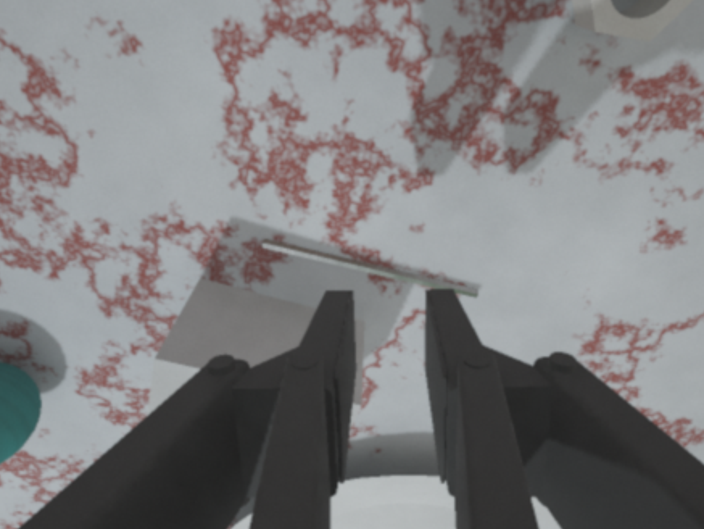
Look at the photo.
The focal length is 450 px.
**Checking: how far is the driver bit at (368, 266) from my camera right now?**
0.17 m

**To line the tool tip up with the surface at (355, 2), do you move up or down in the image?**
up

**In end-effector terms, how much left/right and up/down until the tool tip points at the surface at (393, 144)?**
right 0.00 m and up 0.05 m

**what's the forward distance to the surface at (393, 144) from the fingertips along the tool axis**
0.04 m

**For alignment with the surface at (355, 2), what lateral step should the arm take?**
left 0.01 m

